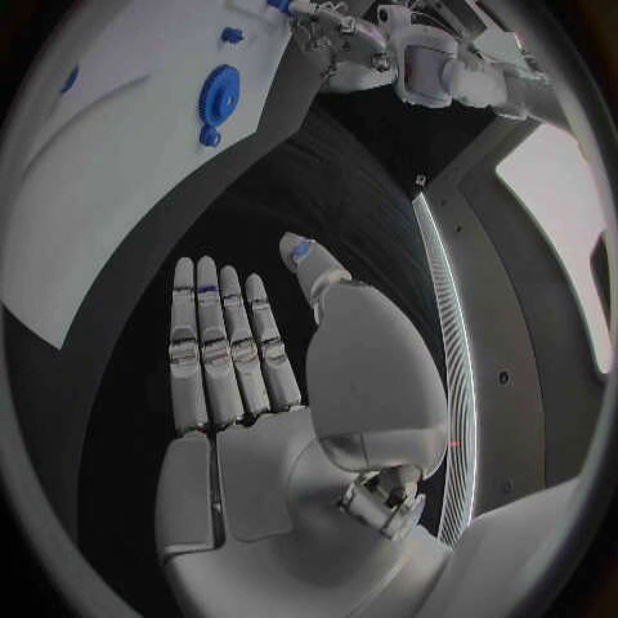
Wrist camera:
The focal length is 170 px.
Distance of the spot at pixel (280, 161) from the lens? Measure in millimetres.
945 mm
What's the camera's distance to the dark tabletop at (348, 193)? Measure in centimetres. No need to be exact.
119 cm
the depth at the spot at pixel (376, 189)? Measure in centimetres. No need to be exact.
155 cm
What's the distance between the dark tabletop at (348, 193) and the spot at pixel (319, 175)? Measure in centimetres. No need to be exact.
25 cm
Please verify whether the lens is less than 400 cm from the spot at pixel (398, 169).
yes
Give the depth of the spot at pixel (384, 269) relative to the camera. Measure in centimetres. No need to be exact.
108 cm
